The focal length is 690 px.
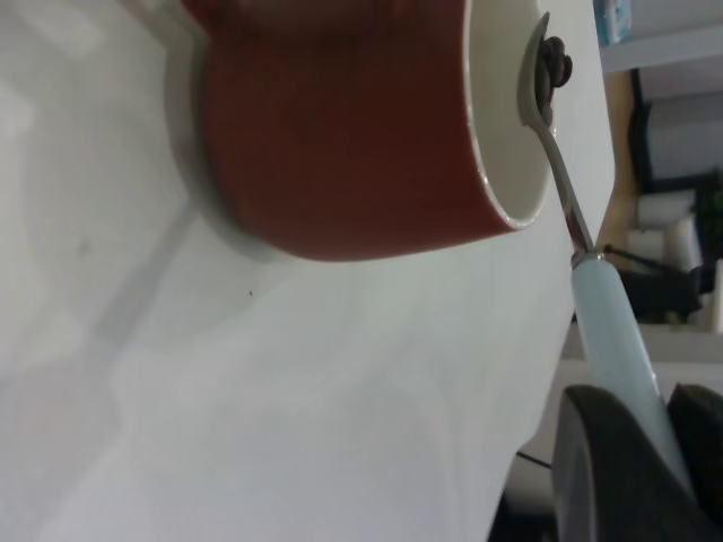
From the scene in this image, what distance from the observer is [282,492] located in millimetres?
250

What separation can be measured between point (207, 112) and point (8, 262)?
7.1 centimetres

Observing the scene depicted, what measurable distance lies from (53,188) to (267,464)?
0.390ft

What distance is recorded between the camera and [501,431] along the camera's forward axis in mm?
447

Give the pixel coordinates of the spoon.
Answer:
(586, 260)

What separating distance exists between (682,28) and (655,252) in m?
2.214

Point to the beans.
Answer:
(552,70)

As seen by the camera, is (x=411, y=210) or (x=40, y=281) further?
(x=411, y=210)

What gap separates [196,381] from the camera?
21.4 cm

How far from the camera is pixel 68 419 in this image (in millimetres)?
176

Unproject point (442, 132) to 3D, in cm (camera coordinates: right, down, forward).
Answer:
(1.8, -3.7, 17.5)

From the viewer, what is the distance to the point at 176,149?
0.686ft

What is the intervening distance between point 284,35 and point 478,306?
0.260 metres

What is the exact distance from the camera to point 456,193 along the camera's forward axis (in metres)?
0.185

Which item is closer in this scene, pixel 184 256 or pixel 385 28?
pixel 385 28

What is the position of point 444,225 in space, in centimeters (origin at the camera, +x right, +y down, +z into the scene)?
(2.1, -1.5, 19.6)

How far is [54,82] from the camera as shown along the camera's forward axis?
0.175 m

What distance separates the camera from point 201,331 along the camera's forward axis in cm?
21.6

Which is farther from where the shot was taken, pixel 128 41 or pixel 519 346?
pixel 519 346
